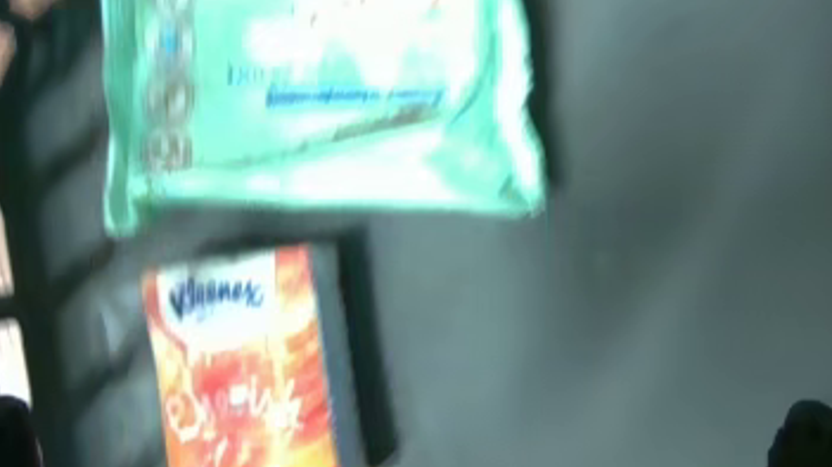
Which horizontal side of the orange Kleenex pack seen at (247, 385) does the robot's hand occupy in the photo?

right

Which way along the left-right axis of the frame is the green wipes pack seen at (323, 77) from the hand?

left

From the green wipes pack seen at (323, 77), is the orange Kleenex pack seen at (247, 385) down or up in the frame?

down

